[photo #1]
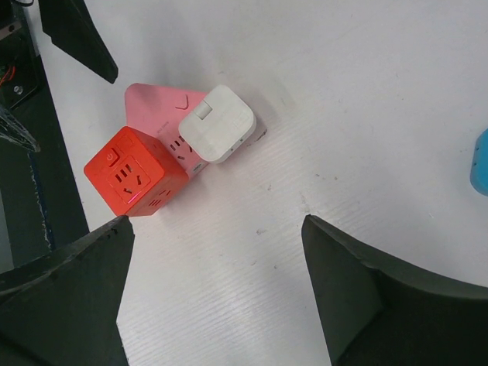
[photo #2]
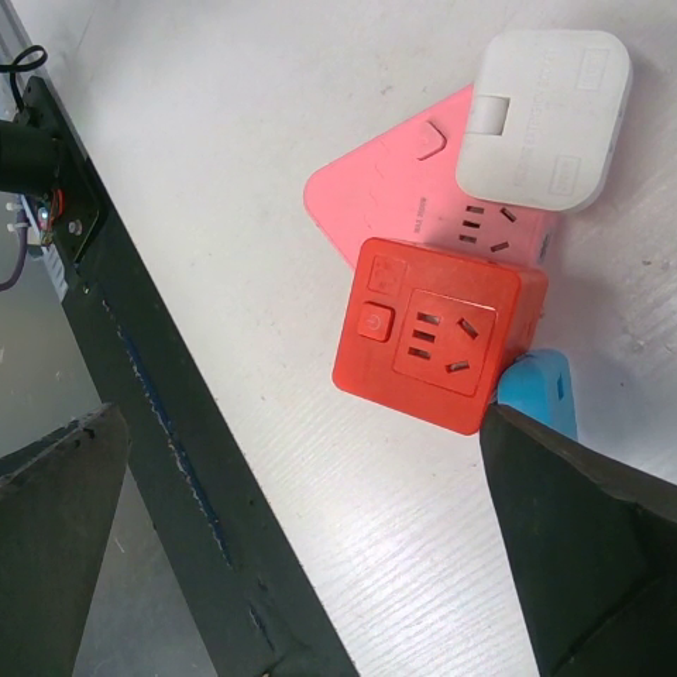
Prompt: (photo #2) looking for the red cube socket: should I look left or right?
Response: right

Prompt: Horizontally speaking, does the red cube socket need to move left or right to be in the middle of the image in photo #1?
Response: right

